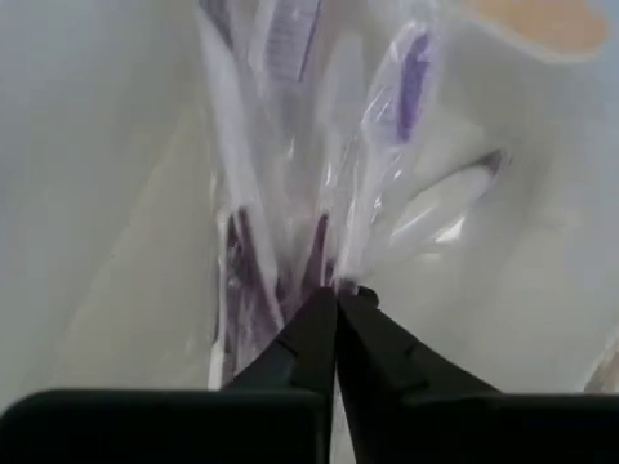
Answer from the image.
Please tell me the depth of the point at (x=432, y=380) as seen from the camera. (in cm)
6.1 cm

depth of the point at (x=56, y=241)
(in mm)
148 mm

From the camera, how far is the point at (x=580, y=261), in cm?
14.9 cm

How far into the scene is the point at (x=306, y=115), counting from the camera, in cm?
14.1 cm

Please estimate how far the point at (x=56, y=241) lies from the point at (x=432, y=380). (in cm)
14.1 cm

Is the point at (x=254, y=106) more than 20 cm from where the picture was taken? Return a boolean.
False

